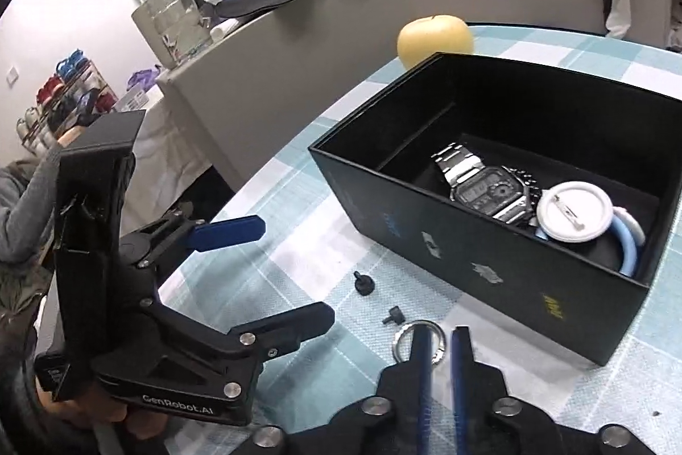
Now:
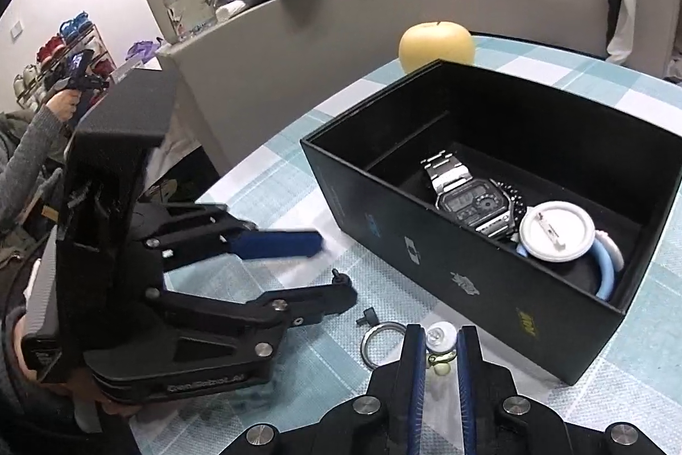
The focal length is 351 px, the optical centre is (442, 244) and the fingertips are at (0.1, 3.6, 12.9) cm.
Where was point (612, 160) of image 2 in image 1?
[622, 135]
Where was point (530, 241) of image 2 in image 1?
[549, 224]
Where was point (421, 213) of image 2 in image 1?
[437, 207]
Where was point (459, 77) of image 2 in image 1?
[460, 67]
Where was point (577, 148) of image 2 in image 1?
[586, 126]
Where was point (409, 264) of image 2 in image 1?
[430, 259]
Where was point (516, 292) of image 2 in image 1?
[539, 277]
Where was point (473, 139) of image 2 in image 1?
[481, 128]
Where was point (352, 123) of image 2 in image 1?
[358, 125]
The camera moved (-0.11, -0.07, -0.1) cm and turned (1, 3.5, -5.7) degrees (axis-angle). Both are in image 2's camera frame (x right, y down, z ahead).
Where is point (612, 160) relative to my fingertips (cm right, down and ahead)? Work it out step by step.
Same point in image 1: (622, 135)
Lens distortion: too large to triangulate
Estimated depth ≈ 18.2 cm
Right of the camera ≈ 9.8 cm
Down from the camera ≈ -4.8 cm
Offset = (right, down, depth) - fingertips = (9.8, -4.8, 18.2) - (0.1, 3.6, 12.9) = (9.7, -8.4, 5.3) cm
Between the fingers? no
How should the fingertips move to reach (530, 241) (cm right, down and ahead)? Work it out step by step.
Same point in image 1: (549, 224)
Lens distortion: small
Corrected for the turn = (549, 224) rotated by (-1, -3.5, 5.7) degrees = (527, 240)
Parallax in x = 527 - 530 = -3 px, too small to triangulate
Estimated depth ≈ 18.5 cm
Right of the camera ≈ 4.8 cm
Down from the camera ≈ -0.2 cm
Offset = (right, down, depth) - fingertips = (4.8, -0.2, 18.5) - (0.1, 3.6, 12.9) = (4.7, -3.8, 5.6) cm
Between the fingers? no
